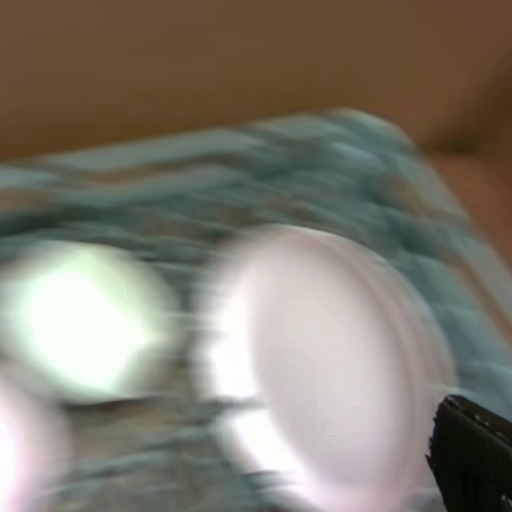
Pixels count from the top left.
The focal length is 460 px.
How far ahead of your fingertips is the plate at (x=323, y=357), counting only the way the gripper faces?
0.187 m
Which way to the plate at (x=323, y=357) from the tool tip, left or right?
right
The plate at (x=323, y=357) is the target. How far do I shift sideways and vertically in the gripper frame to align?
0.075 m to the right; 0.125 m down
